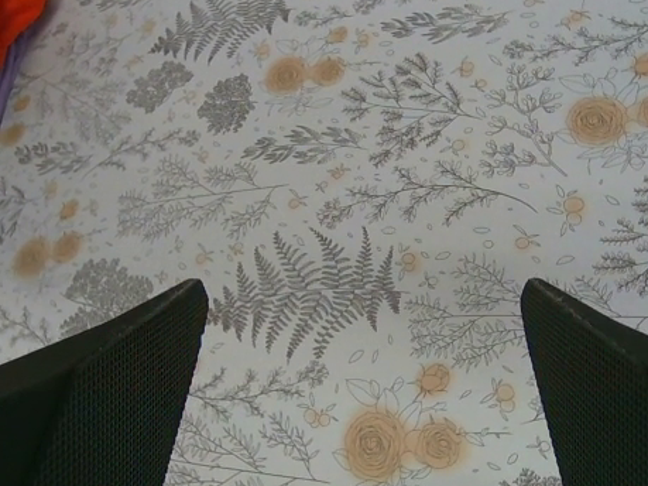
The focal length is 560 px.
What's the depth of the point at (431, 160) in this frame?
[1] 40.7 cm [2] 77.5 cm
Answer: 1
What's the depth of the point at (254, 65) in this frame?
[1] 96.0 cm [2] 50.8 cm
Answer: 2
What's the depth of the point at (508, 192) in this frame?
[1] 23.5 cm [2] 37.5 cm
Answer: 2
